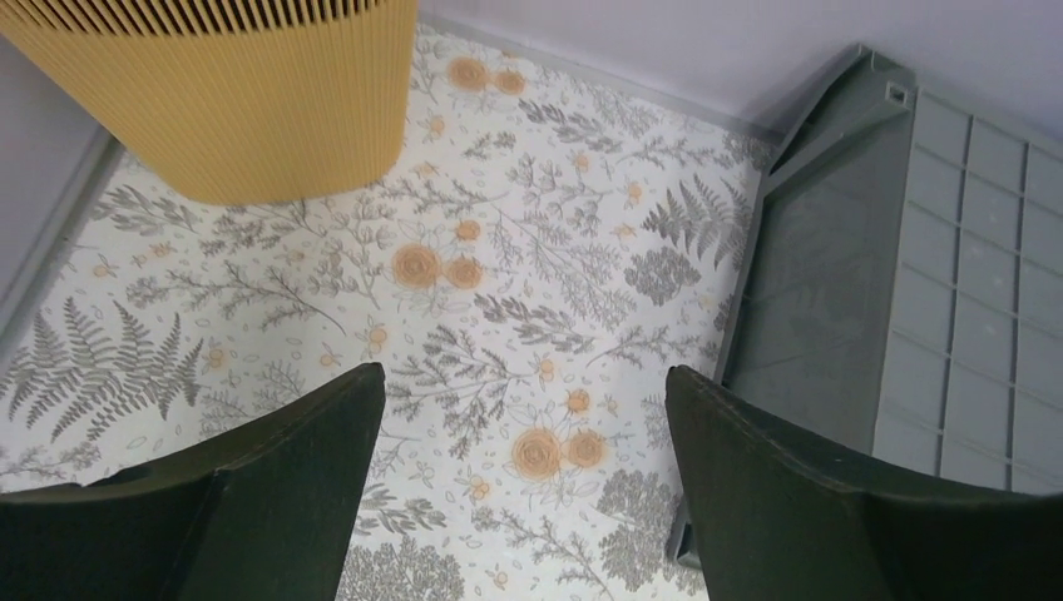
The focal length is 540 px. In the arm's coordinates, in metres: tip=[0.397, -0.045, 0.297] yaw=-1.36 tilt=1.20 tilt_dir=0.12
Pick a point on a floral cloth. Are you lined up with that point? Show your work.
Floral cloth: at (518, 272)
Going straight down, the gripper lands at: (447, 443)
Offset right in the image ≈ 0.054 m
Offset up in the image ≈ 0.145 m
Image right, in the arm's axes = (cos(yaw), sin(yaw)) = (cos(-1.36), sin(-1.36)) = (0.209, -0.978)
Image up, in the arm's axes = (-sin(yaw), cos(yaw)) = (0.978, 0.209)
Move = offset right × image right + offset up × image up = 0.054 × (0.209, -0.978) + 0.145 × (0.978, 0.209) = (0.153, -0.023) m
Target = tip + move = (0.397, -0.045) + (0.153, -0.023) = (0.550, -0.068) m
Distance to move = √(0.153² + (-0.023)²) = 0.155 m
Lined up (within 0.02 m)? 0.155 ≥ 0.02, so no
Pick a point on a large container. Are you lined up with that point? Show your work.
Large container: at (245, 90)
Going straight down, the gripper lands at: (447, 443)
Offset right in the image ≈ -0.134 m
Offset up in the image ≈ 0.177 m
Image right, in the arm's axes = (cos(yaw), sin(yaw)) = (cos(-1.36), sin(-1.36)) = (0.209, -0.978)
Image up, in the arm's axes = (-sin(yaw), cos(yaw)) = (0.978, 0.209)
Move = offset right × image right + offset up × image up = -0.134 × (0.209, -0.978) + 0.177 × (0.978, 0.209) = (0.145, 0.168) m
Target = tip + move = (0.397, -0.045) + (0.145, 0.168) = (0.542, 0.123) m
Distance to move = √(0.145² + 0.168²) = 0.222 m
Lined up (within 0.02 m)? 0.222 ≥ 0.02, so no
